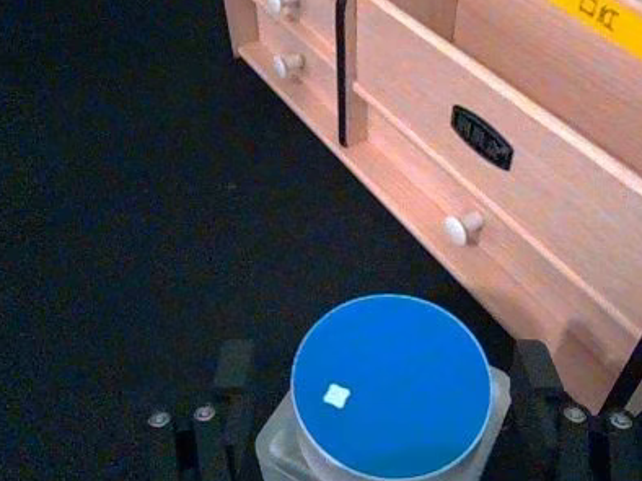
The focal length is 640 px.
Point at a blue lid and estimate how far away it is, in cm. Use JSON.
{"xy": [393, 385], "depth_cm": 14.3}
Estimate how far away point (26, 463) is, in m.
0.210
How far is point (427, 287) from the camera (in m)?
0.262
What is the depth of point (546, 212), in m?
0.208
